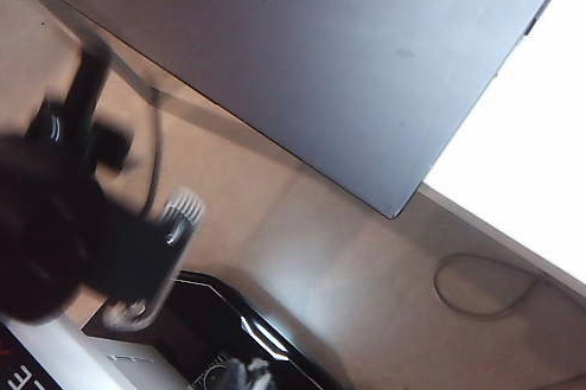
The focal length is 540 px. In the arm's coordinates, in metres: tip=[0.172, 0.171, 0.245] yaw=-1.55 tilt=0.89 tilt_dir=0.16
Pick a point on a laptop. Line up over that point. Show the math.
Laptop: pixel (346, 7)
Spot straight below the gripper: (382, 339)
Error right in the image ≈ 0.004 m
Error up in the image ≈ 0.200 m
Image right, in the arm's axes = (cos(yaw), sin(yaw)) = (cos(-1.55), sin(-1.55)) = (0.021, -1.000)
Image up, in the arm's axes = (-sin(yaw), cos(yaw)) = (1.000, 0.021)
Move = error right · image right + error up · image up = 0.004 · (0.021, -1.000) + 0.200 · (1.000, 0.021) = (0.200, 0.000) m
Goal = tip + move = (0.172, 0.171) + (0.200, 0.000) = (0.372, 0.171) m
Length of the move = √(0.200² + 0.000²) = 0.200 m
Already lined up (within 0.02 m)? 0.200 ≥ 0.02, so no
